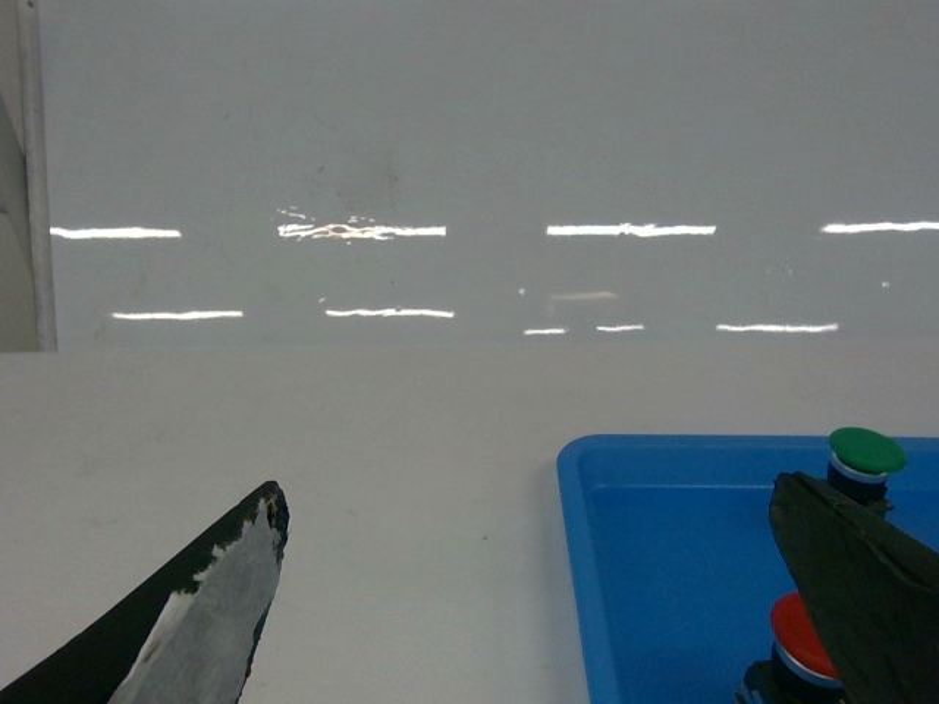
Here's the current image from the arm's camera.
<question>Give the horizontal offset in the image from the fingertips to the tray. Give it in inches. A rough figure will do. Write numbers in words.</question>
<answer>four inches to the right</answer>
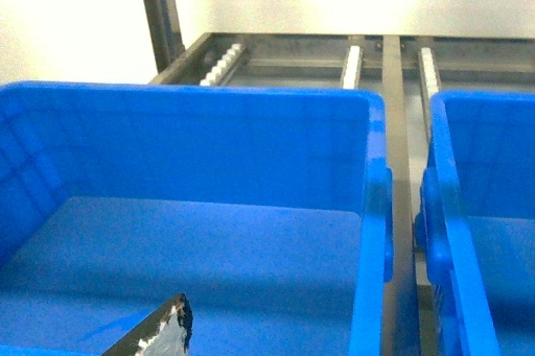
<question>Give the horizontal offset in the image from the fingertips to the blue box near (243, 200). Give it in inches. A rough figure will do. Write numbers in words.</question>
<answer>four inches to the left</answer>
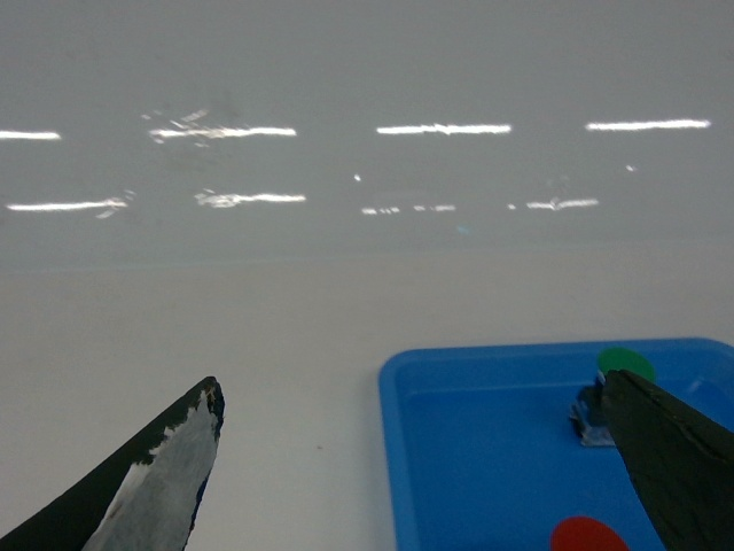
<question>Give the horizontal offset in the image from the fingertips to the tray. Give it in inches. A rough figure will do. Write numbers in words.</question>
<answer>three inches to the right</answer>
